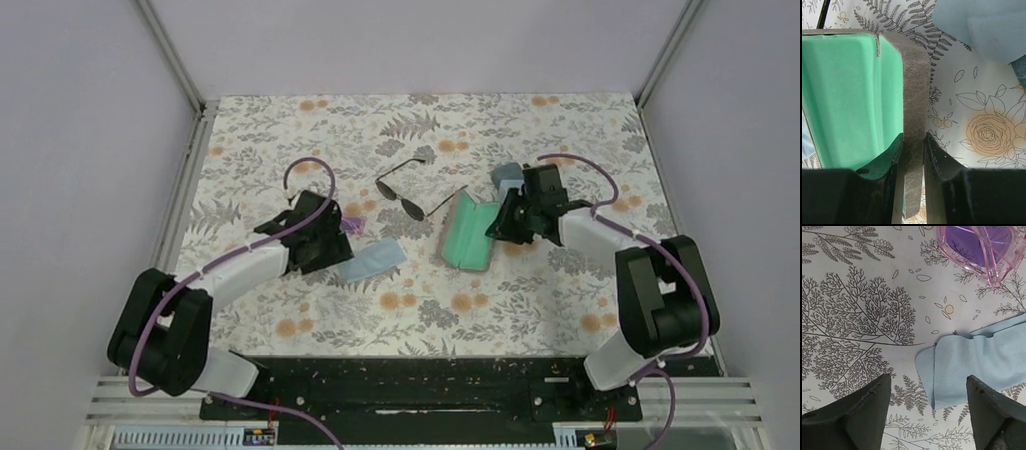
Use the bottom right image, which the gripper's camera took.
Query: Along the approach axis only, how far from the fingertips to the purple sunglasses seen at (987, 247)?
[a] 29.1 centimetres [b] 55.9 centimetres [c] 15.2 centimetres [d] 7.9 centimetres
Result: d
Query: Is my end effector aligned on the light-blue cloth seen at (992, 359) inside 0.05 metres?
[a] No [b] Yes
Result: a
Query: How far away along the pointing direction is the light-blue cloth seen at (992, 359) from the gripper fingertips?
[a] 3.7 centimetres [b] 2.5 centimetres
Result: a
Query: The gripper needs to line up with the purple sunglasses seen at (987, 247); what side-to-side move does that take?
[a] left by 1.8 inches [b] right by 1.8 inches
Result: b
